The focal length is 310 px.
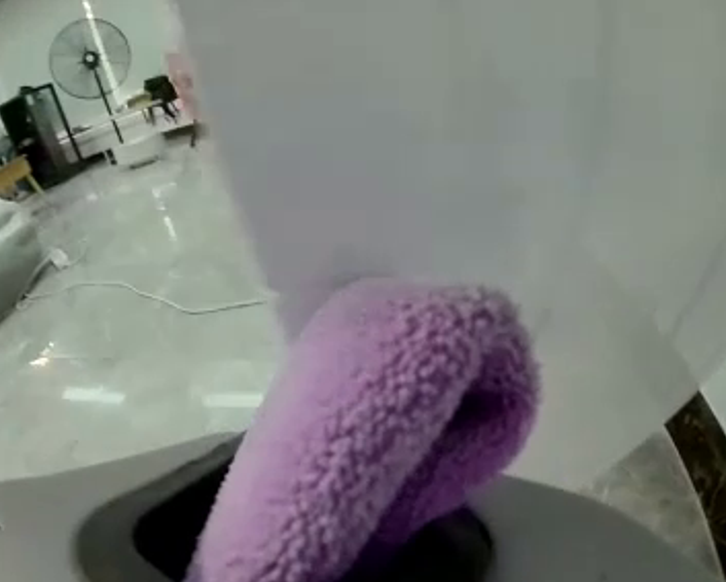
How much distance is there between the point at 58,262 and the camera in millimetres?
865

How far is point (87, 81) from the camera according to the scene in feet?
5.89

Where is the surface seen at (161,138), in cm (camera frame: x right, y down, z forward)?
(-158.8, -124.4, 200.3)

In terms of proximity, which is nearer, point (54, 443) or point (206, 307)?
point (54, 443)

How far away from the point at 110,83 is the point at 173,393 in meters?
3.26

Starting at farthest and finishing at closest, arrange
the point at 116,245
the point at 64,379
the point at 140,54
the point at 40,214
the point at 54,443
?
the point at 140,54 > the point at 40,214 > the point at 116,245 > the point at 64,379 > the point at 54,443

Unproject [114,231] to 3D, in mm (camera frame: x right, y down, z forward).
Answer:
(-1063, -255, 1059)

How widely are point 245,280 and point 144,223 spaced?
74.1 centimetres

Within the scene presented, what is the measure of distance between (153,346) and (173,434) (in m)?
0.24

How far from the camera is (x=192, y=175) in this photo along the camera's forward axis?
151.6 centimetres

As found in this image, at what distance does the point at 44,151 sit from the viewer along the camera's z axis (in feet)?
6.75

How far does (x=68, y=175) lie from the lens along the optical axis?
89.72 inches

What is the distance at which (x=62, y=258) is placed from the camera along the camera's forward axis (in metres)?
0.88

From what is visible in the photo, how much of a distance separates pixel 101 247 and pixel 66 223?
0.70m

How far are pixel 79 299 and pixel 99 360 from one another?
35.2 centimetres

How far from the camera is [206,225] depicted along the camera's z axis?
100.2 centimetres

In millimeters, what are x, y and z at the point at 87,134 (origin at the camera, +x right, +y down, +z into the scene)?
(-3060, -1800, 2424)

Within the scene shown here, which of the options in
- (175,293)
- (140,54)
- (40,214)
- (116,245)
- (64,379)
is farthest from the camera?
(140,54)

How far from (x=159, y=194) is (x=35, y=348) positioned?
3.450 ft

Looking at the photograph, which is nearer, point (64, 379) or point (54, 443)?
point (54, 443)

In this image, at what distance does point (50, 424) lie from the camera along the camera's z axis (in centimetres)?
41.3

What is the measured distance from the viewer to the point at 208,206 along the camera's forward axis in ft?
3.73

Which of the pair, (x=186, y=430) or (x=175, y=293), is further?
(x=175, y=293)
